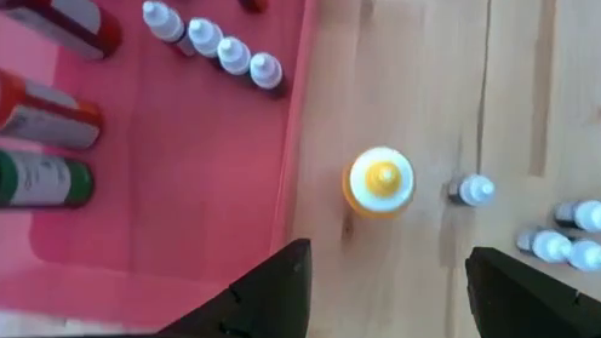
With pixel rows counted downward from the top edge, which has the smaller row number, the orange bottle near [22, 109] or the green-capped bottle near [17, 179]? The orange bottle
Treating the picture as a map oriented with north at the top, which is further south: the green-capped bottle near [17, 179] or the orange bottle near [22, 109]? The green-capped bottle
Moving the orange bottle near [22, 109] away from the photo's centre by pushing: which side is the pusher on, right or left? Right
